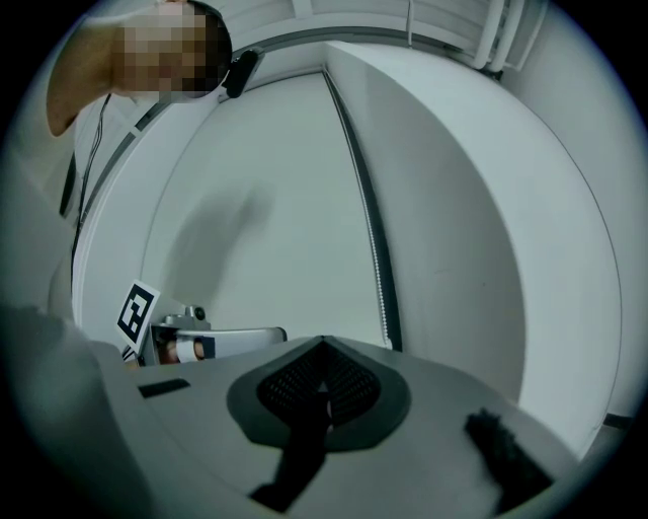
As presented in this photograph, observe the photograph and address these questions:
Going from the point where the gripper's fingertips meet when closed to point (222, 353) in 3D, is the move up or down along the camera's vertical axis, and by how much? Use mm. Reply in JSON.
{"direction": "down", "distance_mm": 31}

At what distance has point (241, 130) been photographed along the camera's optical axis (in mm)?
446

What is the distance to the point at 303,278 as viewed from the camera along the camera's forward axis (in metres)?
0.280

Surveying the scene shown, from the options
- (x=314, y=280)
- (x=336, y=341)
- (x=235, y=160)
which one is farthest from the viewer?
(x=235, y=160)

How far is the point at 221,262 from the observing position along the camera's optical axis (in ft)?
1.016

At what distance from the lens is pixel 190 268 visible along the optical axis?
319 mm

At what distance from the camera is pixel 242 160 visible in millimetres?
384

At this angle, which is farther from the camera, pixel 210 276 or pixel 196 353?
pixel 210 276

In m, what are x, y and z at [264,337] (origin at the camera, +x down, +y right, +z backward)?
(0.071, -0.055, -0.126)

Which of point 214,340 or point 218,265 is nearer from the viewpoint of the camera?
point 214,340

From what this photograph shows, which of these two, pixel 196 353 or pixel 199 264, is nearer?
pixel 196 353

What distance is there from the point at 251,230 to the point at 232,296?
0.486 feet

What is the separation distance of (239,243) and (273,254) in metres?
0.093

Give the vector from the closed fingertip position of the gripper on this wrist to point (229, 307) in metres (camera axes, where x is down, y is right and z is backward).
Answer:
(0.048, -0.195, -0.177)

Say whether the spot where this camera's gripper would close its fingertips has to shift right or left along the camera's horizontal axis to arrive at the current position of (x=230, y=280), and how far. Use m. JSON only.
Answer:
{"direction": "left", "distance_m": 0.197}

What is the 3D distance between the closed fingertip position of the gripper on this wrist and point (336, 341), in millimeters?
17

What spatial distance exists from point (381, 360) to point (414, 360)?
0.056 feet

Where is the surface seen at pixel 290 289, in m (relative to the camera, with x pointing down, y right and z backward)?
(0.056, -0.065, -0.277)

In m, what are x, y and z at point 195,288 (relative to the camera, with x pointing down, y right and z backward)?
(0.070, -0.315, -0.305)

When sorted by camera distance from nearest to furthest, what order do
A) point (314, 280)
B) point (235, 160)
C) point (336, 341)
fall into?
point (336, 341)
point (314, 280)
point (235, 160)

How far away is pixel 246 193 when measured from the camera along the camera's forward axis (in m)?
0.346

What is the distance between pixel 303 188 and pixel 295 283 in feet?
0.701

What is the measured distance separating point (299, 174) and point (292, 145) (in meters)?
0.131

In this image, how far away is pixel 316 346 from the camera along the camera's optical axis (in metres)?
0.098

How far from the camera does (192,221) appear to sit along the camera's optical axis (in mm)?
353

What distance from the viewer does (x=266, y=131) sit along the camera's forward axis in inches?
16.33

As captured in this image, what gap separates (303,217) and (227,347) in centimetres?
26.2
